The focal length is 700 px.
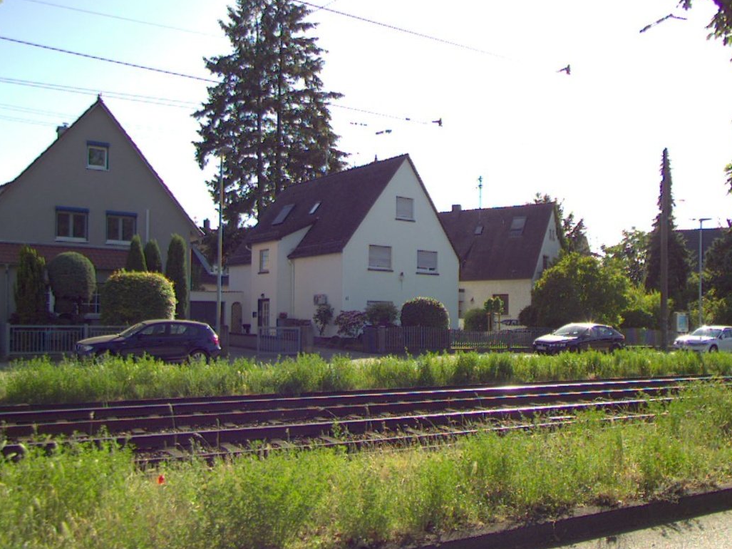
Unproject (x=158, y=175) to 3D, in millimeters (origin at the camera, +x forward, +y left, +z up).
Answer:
(29692, 8819, 4026)

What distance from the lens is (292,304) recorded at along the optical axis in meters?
37.9

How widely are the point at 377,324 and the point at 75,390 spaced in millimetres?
17803

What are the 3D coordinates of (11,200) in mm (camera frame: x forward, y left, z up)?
(26878, 13694, 2720)

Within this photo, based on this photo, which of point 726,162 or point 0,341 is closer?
point 726,162

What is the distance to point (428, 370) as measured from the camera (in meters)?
15.9

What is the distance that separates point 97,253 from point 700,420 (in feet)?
80.3

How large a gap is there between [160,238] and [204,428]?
21526mm

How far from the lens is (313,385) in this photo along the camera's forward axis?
1409 centimetres

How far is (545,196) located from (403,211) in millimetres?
29081

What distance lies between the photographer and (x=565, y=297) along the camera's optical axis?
3850cm

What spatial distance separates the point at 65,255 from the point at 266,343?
9204 millimetres

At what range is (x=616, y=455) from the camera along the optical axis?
22.6ft

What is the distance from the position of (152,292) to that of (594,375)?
14615 millimetres

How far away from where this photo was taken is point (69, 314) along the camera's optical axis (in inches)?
930

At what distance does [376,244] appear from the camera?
36414 mm

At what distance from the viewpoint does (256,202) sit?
2095 inches

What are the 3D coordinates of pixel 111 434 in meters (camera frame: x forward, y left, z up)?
(9.09, 3.37, -2.03)

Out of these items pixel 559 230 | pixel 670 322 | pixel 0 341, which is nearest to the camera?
pixel 0 341

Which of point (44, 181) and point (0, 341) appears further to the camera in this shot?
point (44, 181)

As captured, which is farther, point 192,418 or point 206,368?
point 206,368

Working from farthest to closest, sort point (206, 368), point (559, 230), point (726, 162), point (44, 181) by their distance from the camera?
point (559, 230) → point (44, 181) → point (206, 368) → point (726, 162)

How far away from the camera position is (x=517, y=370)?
17.4m
